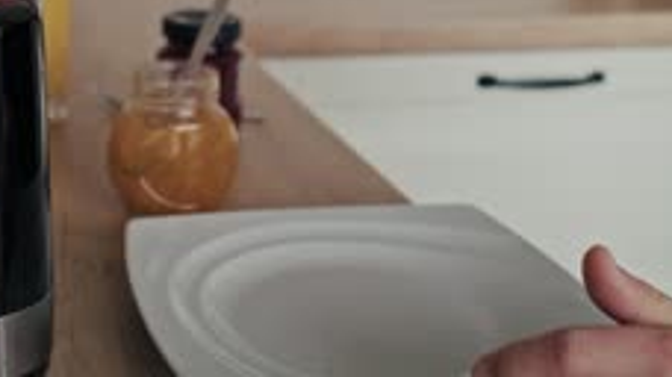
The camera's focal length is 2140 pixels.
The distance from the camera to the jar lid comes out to 1.4 m.
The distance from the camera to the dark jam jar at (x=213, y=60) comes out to 1.4 m.
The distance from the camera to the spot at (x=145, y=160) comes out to 1.3 m.
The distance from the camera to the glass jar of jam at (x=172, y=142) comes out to 1.3 m.
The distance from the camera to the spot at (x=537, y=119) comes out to 1.9 m.
